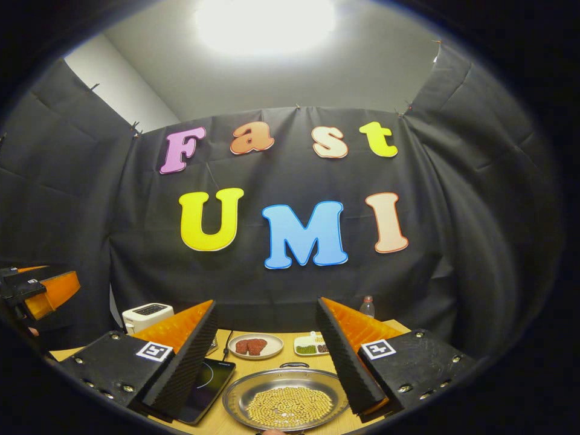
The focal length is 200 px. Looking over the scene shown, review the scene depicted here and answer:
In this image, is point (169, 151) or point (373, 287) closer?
point (373, 287)

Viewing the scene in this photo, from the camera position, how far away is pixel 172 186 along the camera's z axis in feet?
2.809

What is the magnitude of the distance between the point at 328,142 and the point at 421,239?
2.287ft

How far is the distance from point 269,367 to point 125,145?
1.542m

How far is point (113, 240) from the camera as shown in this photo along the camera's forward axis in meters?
0.708

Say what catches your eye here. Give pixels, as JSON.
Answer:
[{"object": "beans", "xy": [289, 406]}]

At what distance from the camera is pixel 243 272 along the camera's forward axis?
774 millimetres

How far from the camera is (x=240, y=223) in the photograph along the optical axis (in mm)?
821

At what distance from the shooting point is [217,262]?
0.782 metres

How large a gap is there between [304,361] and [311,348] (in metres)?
0.082

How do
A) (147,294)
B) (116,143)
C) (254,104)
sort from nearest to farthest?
1. (147,294)
2. (116,143)
3. (254,104)

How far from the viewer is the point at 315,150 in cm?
89.4

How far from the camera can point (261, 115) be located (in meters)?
0.957

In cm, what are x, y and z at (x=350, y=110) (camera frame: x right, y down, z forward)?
(38.8, -72.6, 96.3)

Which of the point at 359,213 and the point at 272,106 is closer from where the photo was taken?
the point at 359,213

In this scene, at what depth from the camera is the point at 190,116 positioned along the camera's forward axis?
1977 millimetres

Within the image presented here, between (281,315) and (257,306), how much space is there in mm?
115

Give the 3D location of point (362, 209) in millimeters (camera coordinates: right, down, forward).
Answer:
(323, -42, 822)
